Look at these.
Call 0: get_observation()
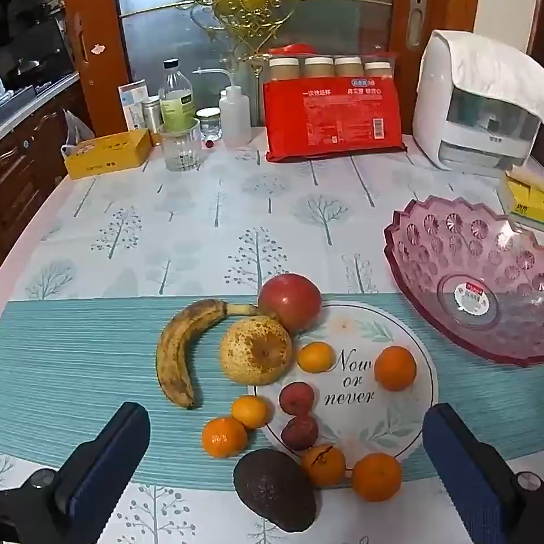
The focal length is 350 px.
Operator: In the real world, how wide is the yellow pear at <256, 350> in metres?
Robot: 0.072 meters.
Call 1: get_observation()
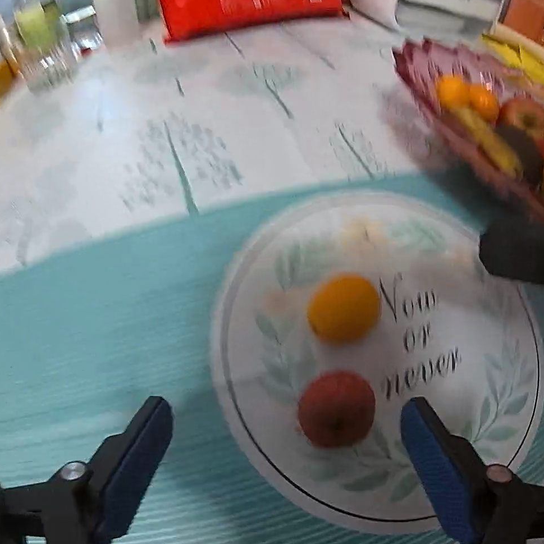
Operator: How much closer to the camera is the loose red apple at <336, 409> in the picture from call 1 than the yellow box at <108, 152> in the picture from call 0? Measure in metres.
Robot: 0.466 meters.
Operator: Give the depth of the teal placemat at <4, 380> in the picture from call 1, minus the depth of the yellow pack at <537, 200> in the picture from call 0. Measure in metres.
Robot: -0.339 meters.
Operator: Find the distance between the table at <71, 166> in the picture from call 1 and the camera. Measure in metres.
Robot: 0.229 meters.
